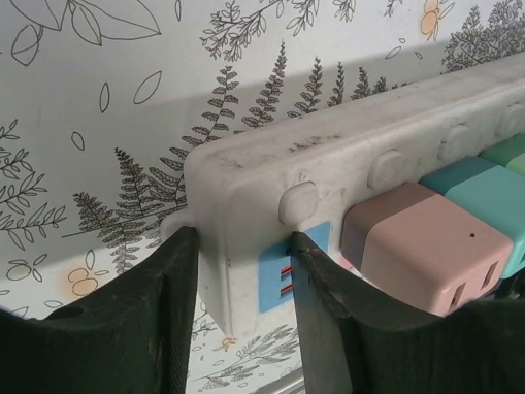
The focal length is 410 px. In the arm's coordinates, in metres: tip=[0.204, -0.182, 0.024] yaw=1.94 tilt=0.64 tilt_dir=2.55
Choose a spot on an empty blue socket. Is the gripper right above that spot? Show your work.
Empty blue socket: pixel (274, 273)
Spot straight below the gripper: (242, 237)
Error right in the image ≈ 0.008 m
Error up in the image ≈ -0.014 m
Image right, in the arm's axes = (cos(yaw), sin(yaw)) = (cos(1.94), sin(1.94)) = (-0.361, 0.933)
Image up, in the arm's axes = (-sin(yaw), cos(yaw)) = (-0.933, -0.361)
Move = error right · image right + error up · image up = 0.008 · (-0.361, 0.933) + (-0.014) · (-0.933, -0.361) = (0.010, 0.013) m
New position = tip + move = (0.204, -0.182) + (0.010, 0.013) = (0.214, -0.169) m
Length of the move = √(0.010² + 0.013²) = 0.016 m
Lined up (within 0.02 m)? 0.016 < 0.02, so yes
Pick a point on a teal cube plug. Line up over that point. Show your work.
Teal cube plug: pixel (507, 201)
Spot straight below the gripper: (242, 237)
Error right in the image ≈ 0.101 m
Error up in the image ≈ 0.004 m
Image right, in the arm's axes = (cos(yaw), sin(yaw)) = (cos(1.94), sin(1.94)) = (-0.361, 0.933)
Image up, in the arm's axes = (-sin(yaw), cos(yaw)) = (-0.933, -0.361)
Move = error right · image right + error up · image up = 0.101 · (-0.361, 0.933) + 0.004 · (-0.933, -0.361) = (-0.040, 0.093) m
New position = tip + move = (0.204, -0.182) + (-0.040, 0.093) = (0.164, -0.089) m
Length of the move = √((-0.040)² + 0.093²) = 0.101 m
Lined up already (within 0.02 m)? 0.101 ≥ 0.02, so no
